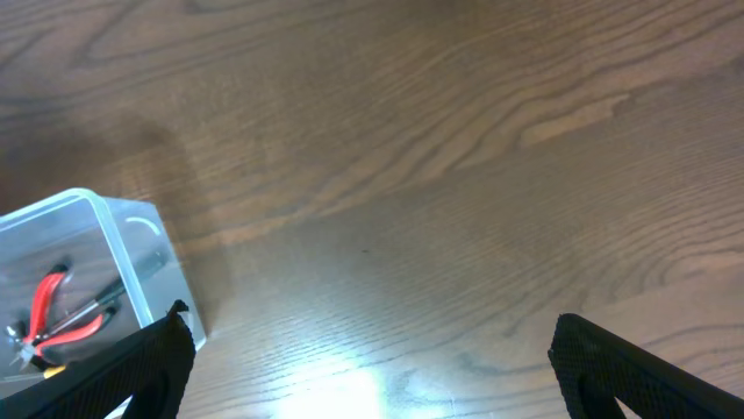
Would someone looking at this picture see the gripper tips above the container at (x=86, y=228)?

no

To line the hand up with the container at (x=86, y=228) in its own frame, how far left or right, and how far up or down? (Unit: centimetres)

30.5 left and 11.6 down

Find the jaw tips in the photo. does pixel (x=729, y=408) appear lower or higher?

lower

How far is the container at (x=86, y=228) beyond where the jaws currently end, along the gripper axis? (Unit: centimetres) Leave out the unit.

28.2

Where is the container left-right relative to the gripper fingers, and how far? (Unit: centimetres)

30.5 left

